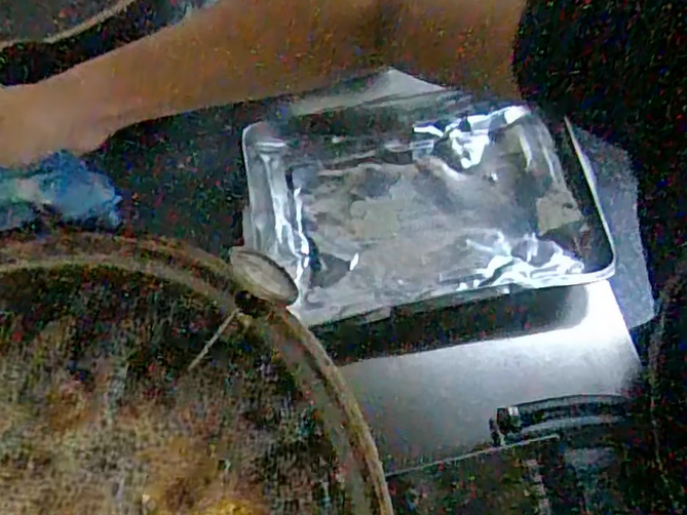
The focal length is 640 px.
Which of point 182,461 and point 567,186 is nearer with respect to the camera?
point 182,461

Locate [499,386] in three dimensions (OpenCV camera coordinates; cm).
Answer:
(16.5, 13.6, 66.9)

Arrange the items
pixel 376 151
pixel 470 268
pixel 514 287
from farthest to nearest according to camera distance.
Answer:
pixel 376 151, pixel 470 268, pixel 514 287

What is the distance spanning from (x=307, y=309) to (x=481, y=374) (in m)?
0.198

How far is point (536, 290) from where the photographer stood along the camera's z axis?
24.82 inches

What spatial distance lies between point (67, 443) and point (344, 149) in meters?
0.466

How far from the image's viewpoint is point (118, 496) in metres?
0.407

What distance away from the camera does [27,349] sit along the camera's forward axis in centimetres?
45.5

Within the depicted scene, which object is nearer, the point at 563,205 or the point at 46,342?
the point at 46,342

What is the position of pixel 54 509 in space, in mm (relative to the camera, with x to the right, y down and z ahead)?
(-178, 156, 409)

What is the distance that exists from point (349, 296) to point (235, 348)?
275 millimetres

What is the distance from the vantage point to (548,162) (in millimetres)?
726

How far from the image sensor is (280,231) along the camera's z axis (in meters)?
0.750

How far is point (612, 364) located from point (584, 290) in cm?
9.5

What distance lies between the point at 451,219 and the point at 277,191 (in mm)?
206

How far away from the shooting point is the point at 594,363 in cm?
65.9

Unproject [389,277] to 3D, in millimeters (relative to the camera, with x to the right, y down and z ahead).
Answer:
(52, 22, 712)

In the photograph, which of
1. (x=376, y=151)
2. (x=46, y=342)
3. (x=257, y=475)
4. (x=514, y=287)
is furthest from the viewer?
(x=376, y=151)

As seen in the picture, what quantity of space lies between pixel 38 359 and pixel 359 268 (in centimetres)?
36.0

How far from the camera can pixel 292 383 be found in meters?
0.437

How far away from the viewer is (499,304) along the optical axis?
63.7 cm

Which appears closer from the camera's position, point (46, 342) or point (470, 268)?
point (46, 342)

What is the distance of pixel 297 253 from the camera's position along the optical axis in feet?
2.424
